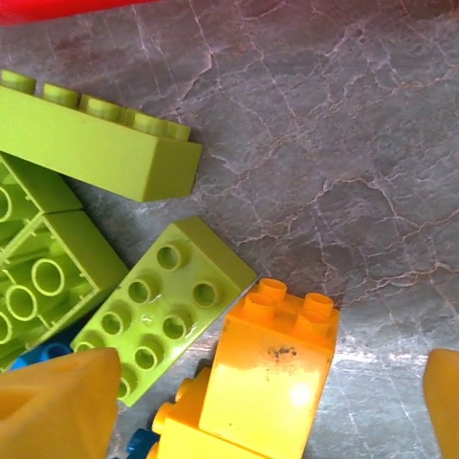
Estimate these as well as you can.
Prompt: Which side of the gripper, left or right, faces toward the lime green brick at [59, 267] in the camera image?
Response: Left

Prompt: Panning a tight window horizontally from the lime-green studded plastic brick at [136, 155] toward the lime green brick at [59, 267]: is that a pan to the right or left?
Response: Left

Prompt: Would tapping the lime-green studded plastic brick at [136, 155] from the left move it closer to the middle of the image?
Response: Yes

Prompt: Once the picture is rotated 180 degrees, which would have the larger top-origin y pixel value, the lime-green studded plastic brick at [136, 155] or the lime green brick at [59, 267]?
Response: The lime-green studded plastic brick

